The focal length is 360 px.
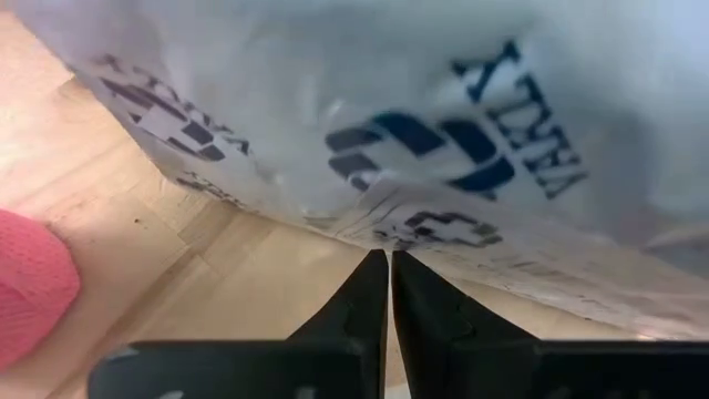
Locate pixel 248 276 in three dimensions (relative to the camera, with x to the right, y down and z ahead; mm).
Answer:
(-41, 27, 135)

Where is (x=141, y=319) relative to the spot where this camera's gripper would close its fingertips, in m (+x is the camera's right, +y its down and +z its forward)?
(-0.086, 0.022, 0.015)

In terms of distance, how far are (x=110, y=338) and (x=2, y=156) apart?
7.4 centimetres

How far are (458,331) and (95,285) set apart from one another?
0.12 metres

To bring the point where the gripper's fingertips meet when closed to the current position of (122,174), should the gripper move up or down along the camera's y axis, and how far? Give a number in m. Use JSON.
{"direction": "up", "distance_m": 0.030}

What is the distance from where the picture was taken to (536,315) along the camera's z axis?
6.03 inches

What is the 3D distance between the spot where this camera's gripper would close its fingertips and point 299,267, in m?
0.04

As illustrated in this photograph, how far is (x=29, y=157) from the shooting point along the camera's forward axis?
0.13 m

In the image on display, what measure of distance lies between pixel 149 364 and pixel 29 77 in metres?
0.15

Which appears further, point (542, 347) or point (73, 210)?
point (73, 210)

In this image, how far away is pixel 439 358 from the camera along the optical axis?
62mm

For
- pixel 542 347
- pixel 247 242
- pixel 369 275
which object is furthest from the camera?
pixel 247 242

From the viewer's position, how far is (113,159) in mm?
131

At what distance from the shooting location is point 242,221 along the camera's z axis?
0.14m

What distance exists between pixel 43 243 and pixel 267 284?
0.07m

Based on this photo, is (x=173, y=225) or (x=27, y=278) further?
(x=173, y=225)

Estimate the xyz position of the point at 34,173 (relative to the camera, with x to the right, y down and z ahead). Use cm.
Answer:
(-11.4, -1.1, 12.5)

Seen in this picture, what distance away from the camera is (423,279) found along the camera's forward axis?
0.08 meters

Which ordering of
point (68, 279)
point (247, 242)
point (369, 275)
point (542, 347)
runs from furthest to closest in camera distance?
point (247, 242) → point (68, 279) → point (369, 275) → point (542, 347)

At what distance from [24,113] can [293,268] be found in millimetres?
111

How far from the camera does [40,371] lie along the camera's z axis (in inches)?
4.57

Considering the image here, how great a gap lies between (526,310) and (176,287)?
14.1 centimetres

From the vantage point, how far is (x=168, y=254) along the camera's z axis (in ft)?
0.43

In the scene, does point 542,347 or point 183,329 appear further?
point 183,329

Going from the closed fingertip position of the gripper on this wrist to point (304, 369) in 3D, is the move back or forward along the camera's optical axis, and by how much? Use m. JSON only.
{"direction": "back", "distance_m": 0.074}

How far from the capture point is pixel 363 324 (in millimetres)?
63

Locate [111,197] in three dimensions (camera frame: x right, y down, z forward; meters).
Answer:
(-0.089, -0.002, 0.129)
